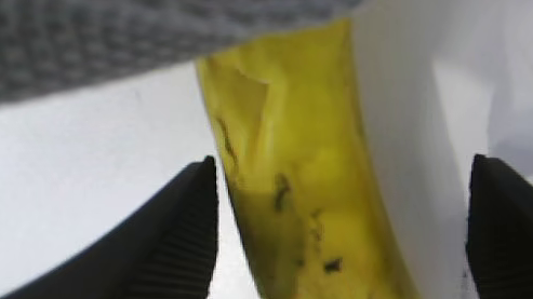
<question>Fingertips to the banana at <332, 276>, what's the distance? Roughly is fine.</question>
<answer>About 2 centimetres</answer>
